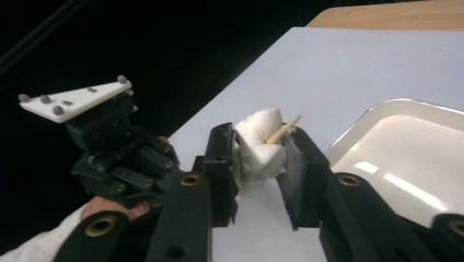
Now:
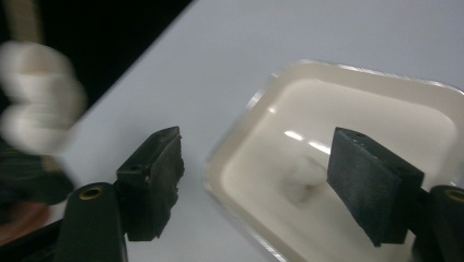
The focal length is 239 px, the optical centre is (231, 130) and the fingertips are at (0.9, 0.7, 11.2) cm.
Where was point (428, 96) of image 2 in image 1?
out of view
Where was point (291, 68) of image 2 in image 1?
[386, 103]
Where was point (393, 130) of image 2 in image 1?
out of view
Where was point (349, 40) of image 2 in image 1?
[451, 82]
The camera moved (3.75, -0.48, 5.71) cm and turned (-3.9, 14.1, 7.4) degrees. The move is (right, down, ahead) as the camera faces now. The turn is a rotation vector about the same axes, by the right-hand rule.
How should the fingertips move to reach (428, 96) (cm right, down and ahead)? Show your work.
Same point in image 1: out of view, so can't triangulate
Depth by eye ~ 16.0 cm
Right of the camera ~ 13.4 cm
Down from the camera ~ -2.3 cm
From the fingertips = (right, down, depth) - fingertips = (13.4, -2.3, 16.0) - (0.9, 0.7, 11.2) = (12.5, -3.0, 4.8) cm
Between the fingers? no
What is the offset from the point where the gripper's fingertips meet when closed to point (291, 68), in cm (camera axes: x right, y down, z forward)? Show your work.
Same point in image 1: (386, 103)
Lens distortion: small, but the point shifts too little to triangulate reliably
Depth by eye ~ 22.9 cm
Right of the camera = (x - centre x) * depth / focal length = (291 - 231) * 22.9 / 239 = 5.7 cm
Down from the camera = (y - centre y) * depth / focal length = (68 - 130) * 22.9 / 239 = -5.9 cm
From the fingertips = (right, down, depth) - fingertips = (5.7, -5.9, 22.9) - (0.9, 0.7, 11.2) = (4.8, -6.6, 11.7) cm
Between the fingers? no
